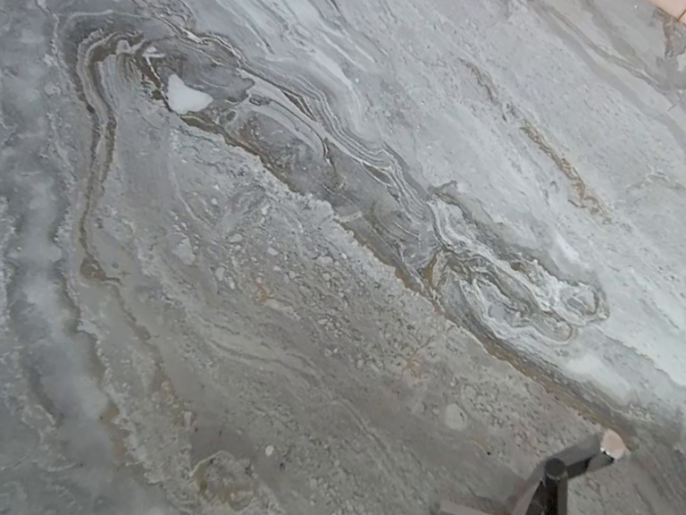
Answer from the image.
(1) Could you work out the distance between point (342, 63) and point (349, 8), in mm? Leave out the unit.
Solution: 43
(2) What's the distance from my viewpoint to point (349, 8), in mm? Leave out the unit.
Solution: 349
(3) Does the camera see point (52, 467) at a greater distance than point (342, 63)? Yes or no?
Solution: no
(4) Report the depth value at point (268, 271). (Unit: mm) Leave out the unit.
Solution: 258
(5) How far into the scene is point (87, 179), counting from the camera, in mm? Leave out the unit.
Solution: 255
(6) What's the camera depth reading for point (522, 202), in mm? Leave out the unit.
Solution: 318
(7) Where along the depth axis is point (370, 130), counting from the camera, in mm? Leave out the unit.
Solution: 310
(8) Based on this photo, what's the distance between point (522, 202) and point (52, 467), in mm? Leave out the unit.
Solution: 239
